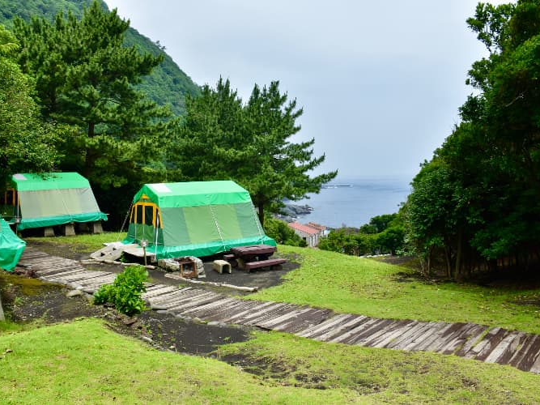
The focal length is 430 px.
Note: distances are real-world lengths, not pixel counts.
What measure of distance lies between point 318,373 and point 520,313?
547 cm

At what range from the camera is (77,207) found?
21278 mm

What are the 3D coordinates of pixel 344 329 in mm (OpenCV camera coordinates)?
(1384, 2358, 7941)

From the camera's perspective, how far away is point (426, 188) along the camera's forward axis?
14.4m

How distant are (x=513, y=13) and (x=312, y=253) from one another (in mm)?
11197

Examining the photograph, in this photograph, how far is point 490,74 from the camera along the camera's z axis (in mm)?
11051

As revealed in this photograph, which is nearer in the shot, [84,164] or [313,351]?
[313,351]

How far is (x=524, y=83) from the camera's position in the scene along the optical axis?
10317 millimetres

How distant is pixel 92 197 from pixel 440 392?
2052 cm

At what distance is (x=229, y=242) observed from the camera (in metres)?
16.1

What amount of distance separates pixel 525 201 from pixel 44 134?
16994mm

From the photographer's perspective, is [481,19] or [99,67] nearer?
[481,19]

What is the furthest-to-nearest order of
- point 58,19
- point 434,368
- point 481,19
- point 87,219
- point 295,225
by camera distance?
point 295,225
point 58,19
point 87,219
point 481,19
point 434,368

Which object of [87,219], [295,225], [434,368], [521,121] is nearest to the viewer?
[434,368]

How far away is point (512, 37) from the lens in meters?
11.9

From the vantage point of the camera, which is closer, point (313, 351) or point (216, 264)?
point (313, 351)

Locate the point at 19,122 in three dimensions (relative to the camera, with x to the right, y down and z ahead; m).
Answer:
(-7.88, -2.51, 13.25)

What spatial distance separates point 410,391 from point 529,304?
658 centimetres

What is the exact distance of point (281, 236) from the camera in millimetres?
46030

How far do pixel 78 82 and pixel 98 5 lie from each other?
688 centimetres

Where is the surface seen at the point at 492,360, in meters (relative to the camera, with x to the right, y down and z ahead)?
(3.21, 2.29, 6.20)

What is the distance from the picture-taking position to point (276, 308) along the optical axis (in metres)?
9.52

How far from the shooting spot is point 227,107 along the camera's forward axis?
29.0m
